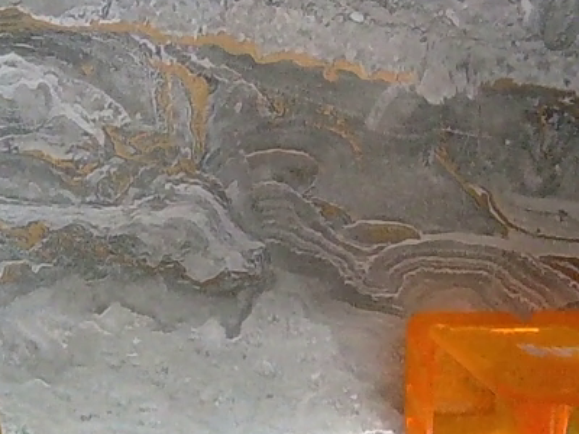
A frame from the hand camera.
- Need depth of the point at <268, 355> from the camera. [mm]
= 135
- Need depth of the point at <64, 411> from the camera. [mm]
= 134
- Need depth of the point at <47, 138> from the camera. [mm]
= 126
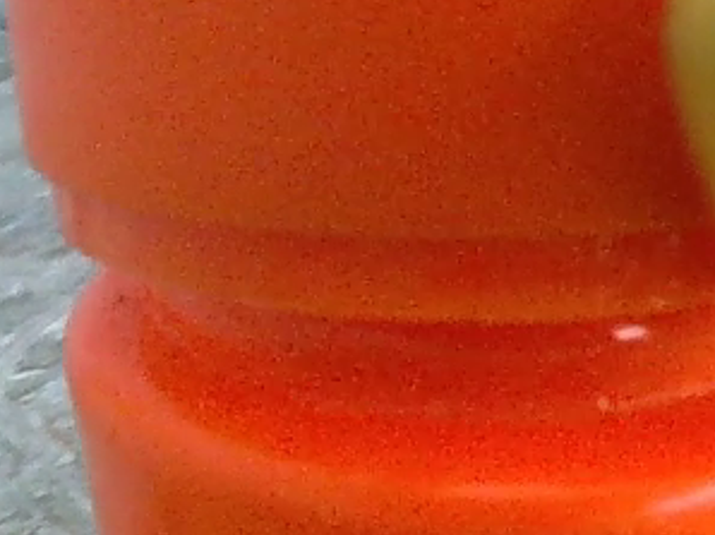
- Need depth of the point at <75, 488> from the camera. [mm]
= 418
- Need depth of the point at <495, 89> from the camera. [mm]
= 39
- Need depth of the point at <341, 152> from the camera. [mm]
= 42
